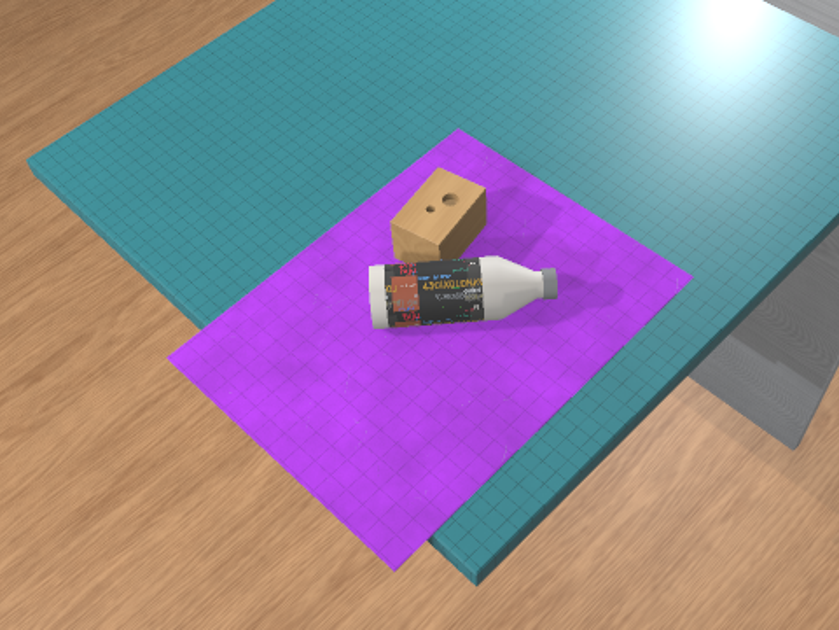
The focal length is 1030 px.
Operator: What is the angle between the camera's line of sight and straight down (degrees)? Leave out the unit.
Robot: 36
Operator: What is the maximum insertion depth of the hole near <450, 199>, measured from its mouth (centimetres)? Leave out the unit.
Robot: 0.9
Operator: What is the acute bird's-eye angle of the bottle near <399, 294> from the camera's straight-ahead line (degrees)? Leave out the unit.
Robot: 89
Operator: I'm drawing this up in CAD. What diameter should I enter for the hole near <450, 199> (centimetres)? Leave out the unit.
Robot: 1.7
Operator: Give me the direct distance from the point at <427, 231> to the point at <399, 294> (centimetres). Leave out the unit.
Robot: 8.0
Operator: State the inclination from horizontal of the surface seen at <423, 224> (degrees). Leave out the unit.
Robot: 1
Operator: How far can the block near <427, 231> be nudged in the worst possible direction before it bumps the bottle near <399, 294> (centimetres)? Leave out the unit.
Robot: 0.7
